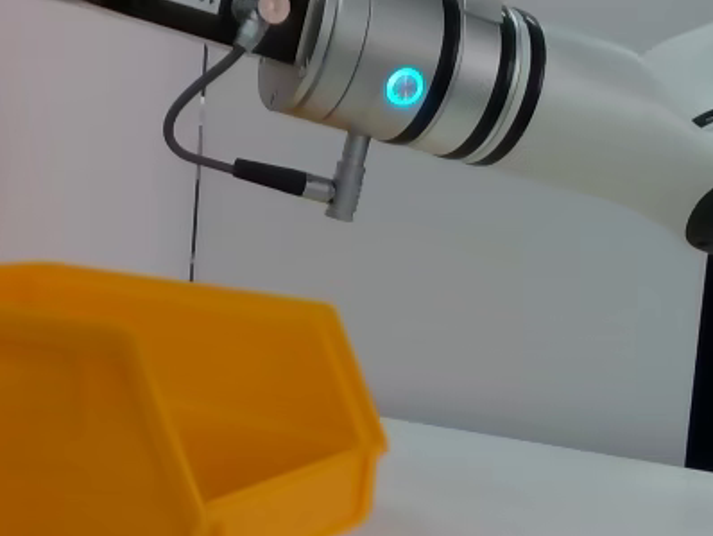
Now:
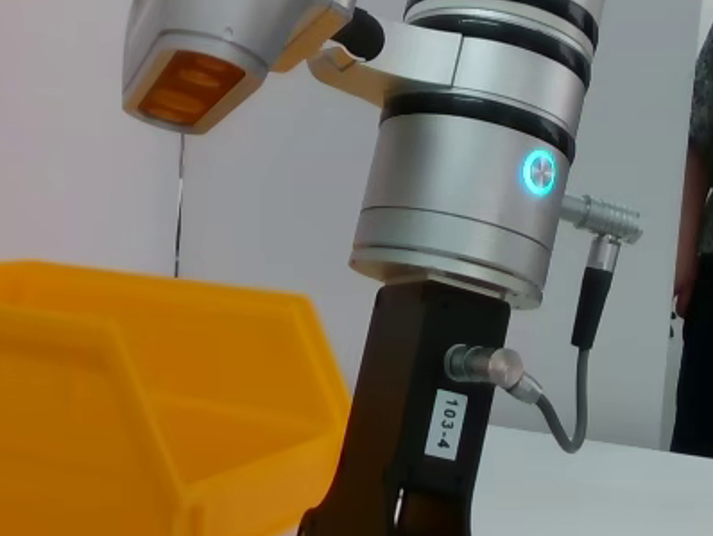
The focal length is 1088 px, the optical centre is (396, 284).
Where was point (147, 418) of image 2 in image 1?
[167, 429]
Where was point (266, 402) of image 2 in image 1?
[287, 413]
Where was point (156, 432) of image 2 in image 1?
[176, 444]
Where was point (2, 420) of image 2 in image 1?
[15, 428]
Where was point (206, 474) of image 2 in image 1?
[224, 486]
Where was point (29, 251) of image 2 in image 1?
[43, 253]
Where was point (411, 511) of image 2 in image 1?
moved
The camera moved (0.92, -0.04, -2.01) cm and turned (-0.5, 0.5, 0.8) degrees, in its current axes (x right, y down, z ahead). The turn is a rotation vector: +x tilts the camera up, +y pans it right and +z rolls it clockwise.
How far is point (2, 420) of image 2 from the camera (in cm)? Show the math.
Match in image 1: (15, 428)
Lens distortion: small
With the camera's turn undone = (15, 428) rotated by (0.5, -0.5, -0.8) degrees = (7, 424)
Parallax in x = 7 - 2 = 5 px, too small to triangulate
Depth ≈ 43.8 cm
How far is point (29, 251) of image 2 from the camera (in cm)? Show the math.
Match in image 1: (43, 253)
Lens distortion: small
With the camera's turn undone = (43, 253) rotated by (0.5, -0.5, -0.8) degrees = (32, 248)
Parallax in x = 32 - 29 = 3 px, too small to triangulate
Depth ≈ 72.5 cm
